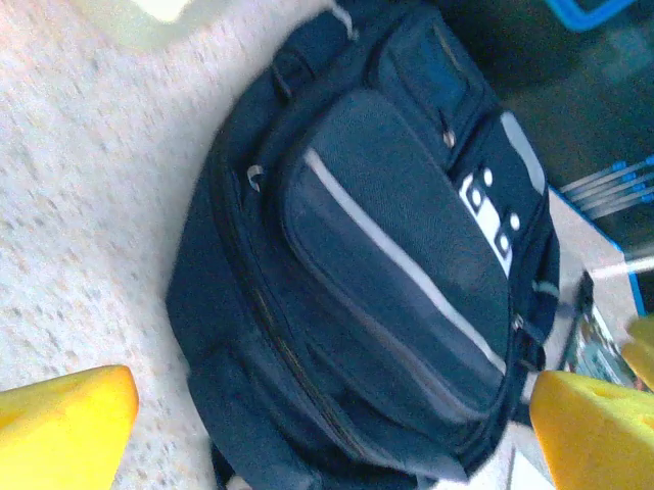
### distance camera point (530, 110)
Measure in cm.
55.4 cm

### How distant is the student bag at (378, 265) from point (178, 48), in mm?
214 mm

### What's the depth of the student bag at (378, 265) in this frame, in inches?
9.9 in

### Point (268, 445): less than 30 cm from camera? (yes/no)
yes

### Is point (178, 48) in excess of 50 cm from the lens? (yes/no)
no

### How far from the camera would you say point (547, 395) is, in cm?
8.7 cm

